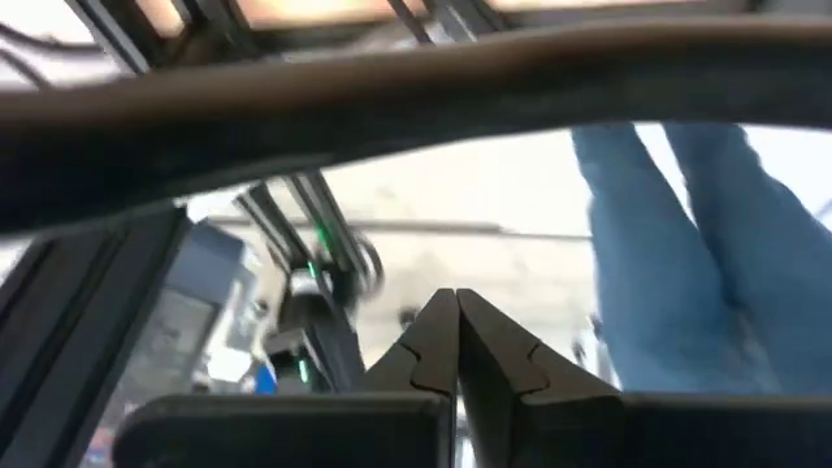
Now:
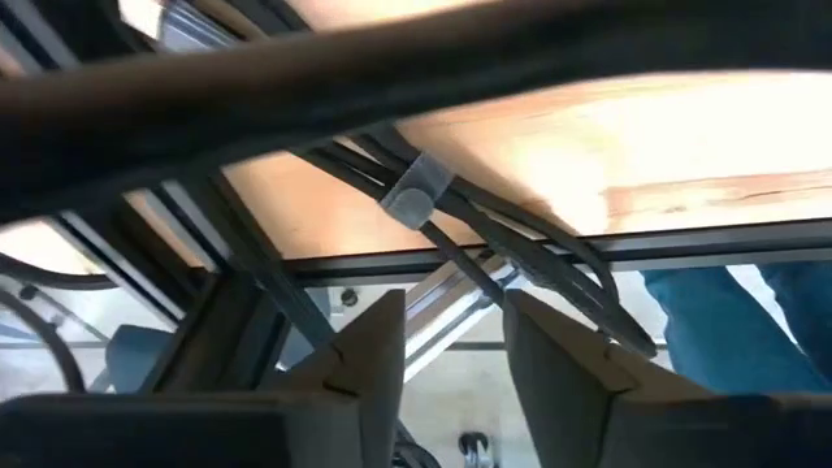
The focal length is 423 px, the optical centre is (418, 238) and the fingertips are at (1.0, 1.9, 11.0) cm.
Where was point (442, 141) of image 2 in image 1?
out of view
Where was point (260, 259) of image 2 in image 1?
[232, 21]
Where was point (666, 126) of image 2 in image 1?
out of view
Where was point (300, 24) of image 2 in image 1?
out of view
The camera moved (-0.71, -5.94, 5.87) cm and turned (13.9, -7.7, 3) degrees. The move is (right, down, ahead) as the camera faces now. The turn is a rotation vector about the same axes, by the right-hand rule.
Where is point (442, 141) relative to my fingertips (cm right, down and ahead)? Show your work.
Match in image 1: out of view, so can't triangulate
Estimated depth ≈ 14.1 cm
Right of the camera = (x - centre x) · depth / focal length = (442 - 418) · 14.1 / 423 = 0.8 cm
Down from the camera = (y - centre y) · depth / focal length = (141 - 238) · 14.1 / 423 = -3.2 cm
From the fingertips = (right, down, depth) - fingertips = (0.8, -3.2, 14.1) - (1.0, 1.9, 11.0) = (-0.2, -5.1, 3.1) cm
Would closing now pinch that exact spot? no
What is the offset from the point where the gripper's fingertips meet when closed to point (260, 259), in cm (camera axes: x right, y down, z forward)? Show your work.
Match in image 1: (232, 21)
Lens distortion: small
Without the rotation = (232, 21) rotated by (-13.9, 7.7, -3) degrees = (302, 152)
Disparity in y = 152 - 259 = -107 px
Pixels from centre = 152 - 238 = -86 px
Depth = (focal length · move down - pixels from centre · move ahead) / disparity = (423 · (-5.94) - (-86) · 5.87) / (-107) = (-2512.62 - (-504.82)) / (-107) = -2007.8 / (-107) = 18.8 cm
Right of the camera = (x - centre x) · depth / focal length = (260 - 418) · 18.8 / 423 = -7.0 cm
Down from the camera = (y - centre y) · depth / focal length = (259 - 238) · 18.8 / 423 = 0.9 cm
From the fingertips = (right, down, depth) - fingertips = (-7.0, 0.9, 18.8) - (1.0, 1.9, 11.0) = (-8.0, -1.0, 7.8) cm
Would closing now pinch that exact spot? no
